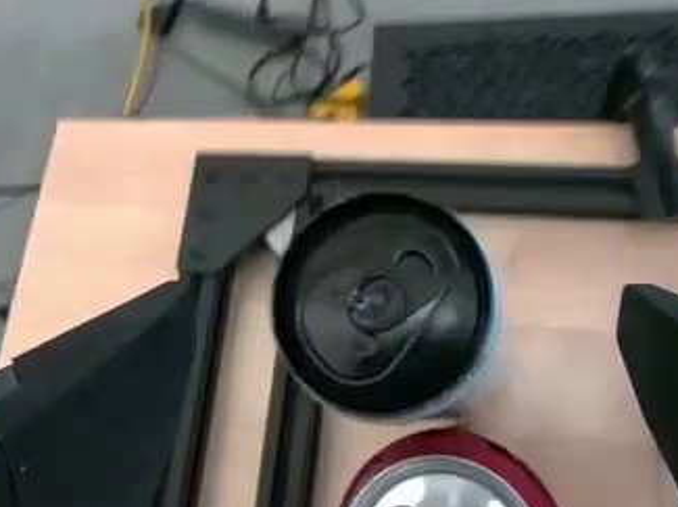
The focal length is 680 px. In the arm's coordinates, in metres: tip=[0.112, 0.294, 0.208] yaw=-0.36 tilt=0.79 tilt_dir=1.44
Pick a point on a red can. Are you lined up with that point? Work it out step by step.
Red can: pixel (449, 505)
Where the gripper would land, going straight down: (441, 369)
Offset right in the image ≈ -0.004 m
Offset up in the image ≈ -0.030 m
Image right, in the arm's axes = (cos(yaw), sin(yaw)) = (cos(-0.36), sin(-0.36)) = (0.936, -0.352)
Image up, in the arm's axes = (-sin(yaw), cos(yaw)) = (0.352, 0.936)
Move = offset right × image right + offset up × image up = -0.004 × (0.936, -0.352) + (-0.030) × (0.352, 0.936) = (-0.014, -0.027) m
Target = tip + move = (0.112, 0.294) + (-0.014, -0.027) = (0.098, 0.267) m
Length of the move = √((-0.014)² + (-0.027)²) = 0.030 m
Lined up (within 0.02 m)? 0.030 ≥ 0.02, so no
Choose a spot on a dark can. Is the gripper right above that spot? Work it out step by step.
Dark can: pixel (382, 301)
Where the gripper would land, going straight down: (441, 369)
Offset right in the image ≈ -0.014 m
Offset up in the image ≈ 0.016 m
Image right, in the arm's axes = (cos(yaw), sin(yaw)) = (cos(-0.36), sin(-0.36)) = (0.936, -0.352)
Image up, in the arm's axes = (-sin(yaw), cos(yaw)) = (0.352, 0.936)
Move = offset right × image right + offset up × image up = -0.014 × (0.936, -0.352) + 0.016 × (0.352, 0.936) = (-0.007, 0.020) m
Target = tip + move = (0.112, 0.294) + (-0.007, 0.020) = (0.105, 0.314) m
Length of the move = √((-0.007)² + 0.020²) = 0.021 m
Lined up (within 0.02 m)? 0.021 ≥ 0.02, so no
